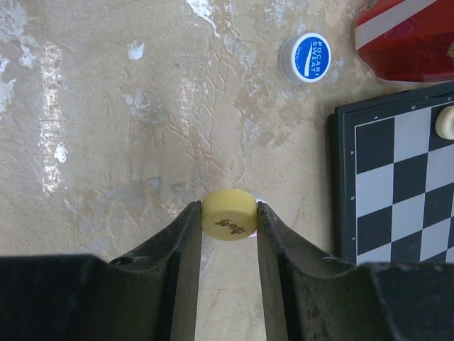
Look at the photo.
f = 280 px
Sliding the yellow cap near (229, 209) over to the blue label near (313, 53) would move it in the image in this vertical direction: up.
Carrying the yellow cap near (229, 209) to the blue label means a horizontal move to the right in the frame.
